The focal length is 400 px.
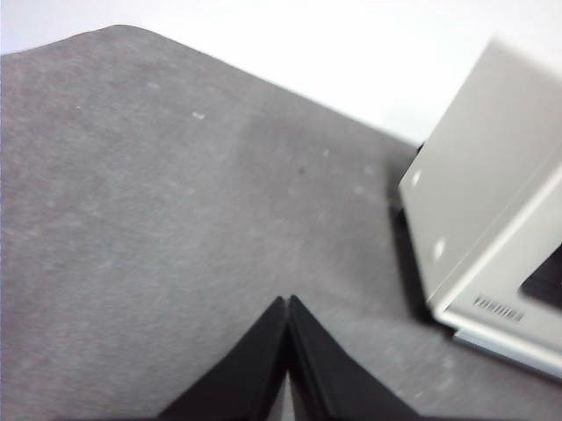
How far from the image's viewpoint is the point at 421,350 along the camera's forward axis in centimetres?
31.4

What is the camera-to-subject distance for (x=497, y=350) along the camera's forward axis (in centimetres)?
32.8

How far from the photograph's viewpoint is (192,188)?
37.1 centimetres

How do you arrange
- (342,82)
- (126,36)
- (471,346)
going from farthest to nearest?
1. (342,82)
2. (126,36)
3. (471,346)

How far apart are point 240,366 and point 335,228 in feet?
1.094

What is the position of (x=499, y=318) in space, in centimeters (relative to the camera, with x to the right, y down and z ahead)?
(16.2, 8.3, 30.7)

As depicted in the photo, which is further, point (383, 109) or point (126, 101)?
point (383, 109)

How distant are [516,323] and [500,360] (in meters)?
0.054

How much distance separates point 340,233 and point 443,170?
0.116 m

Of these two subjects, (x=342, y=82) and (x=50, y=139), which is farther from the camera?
(x=342, y=82)

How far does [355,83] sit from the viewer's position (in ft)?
2.291

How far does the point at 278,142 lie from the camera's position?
1.736ft

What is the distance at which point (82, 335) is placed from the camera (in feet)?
0.723

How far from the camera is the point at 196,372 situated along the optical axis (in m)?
0.228

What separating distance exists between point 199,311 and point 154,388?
0.193ft

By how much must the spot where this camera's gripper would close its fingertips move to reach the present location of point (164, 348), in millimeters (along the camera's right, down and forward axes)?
(-73, 51, 110)

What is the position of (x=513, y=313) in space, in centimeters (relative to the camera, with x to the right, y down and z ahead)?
(17.0, 7.8, 30.3)

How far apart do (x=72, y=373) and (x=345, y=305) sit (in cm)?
19.6

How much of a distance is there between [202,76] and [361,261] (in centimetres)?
40.1

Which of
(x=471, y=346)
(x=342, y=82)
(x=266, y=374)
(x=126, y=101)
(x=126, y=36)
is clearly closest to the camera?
(x=266, y=374)

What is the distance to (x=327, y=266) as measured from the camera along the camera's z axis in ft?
1.162

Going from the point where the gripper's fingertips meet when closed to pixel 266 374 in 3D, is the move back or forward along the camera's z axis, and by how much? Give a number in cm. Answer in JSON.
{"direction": "back", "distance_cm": 3.8}

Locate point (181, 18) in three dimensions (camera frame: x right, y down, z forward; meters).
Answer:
(-0.176, -0.319, 0.664)

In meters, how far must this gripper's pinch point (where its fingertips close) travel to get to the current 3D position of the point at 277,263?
0.209

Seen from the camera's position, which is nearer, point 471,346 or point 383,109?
point 471,346

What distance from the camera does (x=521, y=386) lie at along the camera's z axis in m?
0.325

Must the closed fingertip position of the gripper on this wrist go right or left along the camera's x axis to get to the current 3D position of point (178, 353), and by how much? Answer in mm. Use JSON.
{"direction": "left", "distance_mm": 65}
